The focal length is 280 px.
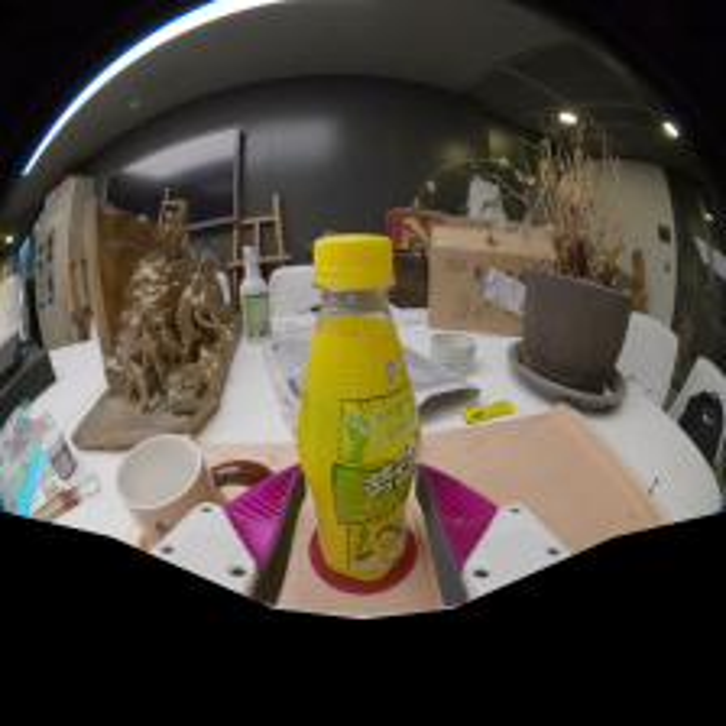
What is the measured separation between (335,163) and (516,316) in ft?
6.66

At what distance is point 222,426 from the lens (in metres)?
0.36

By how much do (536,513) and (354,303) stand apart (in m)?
0.27

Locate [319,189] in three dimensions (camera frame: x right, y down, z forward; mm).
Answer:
(-354, -1381, 1951)

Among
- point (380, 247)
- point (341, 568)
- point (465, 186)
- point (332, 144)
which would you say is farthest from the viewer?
point (465, 186)

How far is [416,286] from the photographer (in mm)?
1769

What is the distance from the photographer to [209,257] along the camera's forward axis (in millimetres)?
639

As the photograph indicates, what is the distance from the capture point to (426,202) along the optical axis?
213.3 cm

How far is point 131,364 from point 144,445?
209 millimetres

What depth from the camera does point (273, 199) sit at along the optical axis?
72.82 inches

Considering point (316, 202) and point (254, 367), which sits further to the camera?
point (316, 202)

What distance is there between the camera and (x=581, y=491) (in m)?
0.22

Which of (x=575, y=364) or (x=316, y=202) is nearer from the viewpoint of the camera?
(x=575, y=364)

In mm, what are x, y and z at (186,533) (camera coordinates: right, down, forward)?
(-66, 63, 74)

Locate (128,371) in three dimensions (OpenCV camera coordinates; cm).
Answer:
(-34.7, 1.3, 30.7)

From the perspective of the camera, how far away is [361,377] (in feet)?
0.35

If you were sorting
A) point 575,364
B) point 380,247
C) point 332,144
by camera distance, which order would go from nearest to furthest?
point 380,247 < point 575,364 < point 332,144

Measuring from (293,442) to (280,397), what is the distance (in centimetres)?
10.3

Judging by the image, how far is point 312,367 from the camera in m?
0.11

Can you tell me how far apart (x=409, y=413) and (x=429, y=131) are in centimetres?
278.4

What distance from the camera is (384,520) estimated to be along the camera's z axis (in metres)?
0.14

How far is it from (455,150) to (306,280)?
6.375ft

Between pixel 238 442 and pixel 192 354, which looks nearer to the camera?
pixel 238 442
